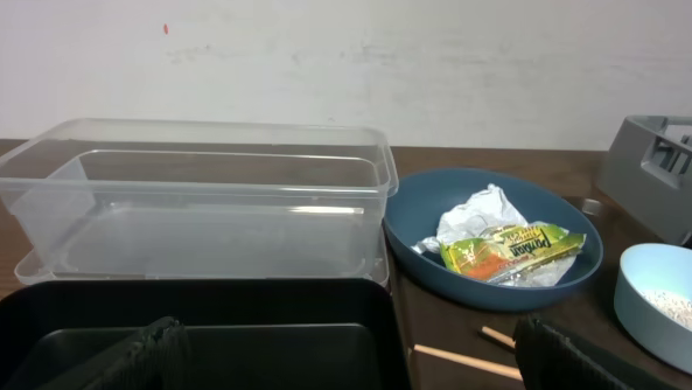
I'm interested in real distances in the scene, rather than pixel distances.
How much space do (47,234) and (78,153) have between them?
0.370 ft

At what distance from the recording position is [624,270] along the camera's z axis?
32.1 cm

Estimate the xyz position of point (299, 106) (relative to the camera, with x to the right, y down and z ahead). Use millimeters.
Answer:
(-72, -136, 590)

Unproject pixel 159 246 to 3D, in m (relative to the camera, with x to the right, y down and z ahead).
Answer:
(-0.158, 0.044, 0.319)

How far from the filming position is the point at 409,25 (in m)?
0.542

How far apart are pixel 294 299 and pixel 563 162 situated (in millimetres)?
518

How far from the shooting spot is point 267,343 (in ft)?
0.933

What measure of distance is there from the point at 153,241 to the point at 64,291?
0.226ft

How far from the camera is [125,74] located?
1.805 ft

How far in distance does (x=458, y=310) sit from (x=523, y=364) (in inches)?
9.77

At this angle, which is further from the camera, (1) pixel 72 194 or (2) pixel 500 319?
(2) pixel 500 319

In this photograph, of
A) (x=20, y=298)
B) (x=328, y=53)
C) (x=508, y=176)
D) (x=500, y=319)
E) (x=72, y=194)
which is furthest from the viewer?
(x=328, y=53)

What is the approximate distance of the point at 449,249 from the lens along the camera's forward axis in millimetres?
344

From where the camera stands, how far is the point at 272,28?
1.753ft

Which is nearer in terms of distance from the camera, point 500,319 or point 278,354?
point 278,354

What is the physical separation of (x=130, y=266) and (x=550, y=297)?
13.83 inches

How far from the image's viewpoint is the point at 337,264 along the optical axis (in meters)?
0.337

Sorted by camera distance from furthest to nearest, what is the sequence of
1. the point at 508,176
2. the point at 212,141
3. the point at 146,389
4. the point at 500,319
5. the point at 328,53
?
the point at 328,53 → the point at 508,176 → the point at 212,141 → the point at 500,319 → the point at 146,389

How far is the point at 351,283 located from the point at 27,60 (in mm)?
573

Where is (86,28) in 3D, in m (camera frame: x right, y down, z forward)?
(-0.354, -0.227, 0.519)

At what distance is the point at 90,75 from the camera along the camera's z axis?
54.8 cm

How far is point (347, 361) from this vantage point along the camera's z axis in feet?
0.902

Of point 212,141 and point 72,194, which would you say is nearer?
point 72,194
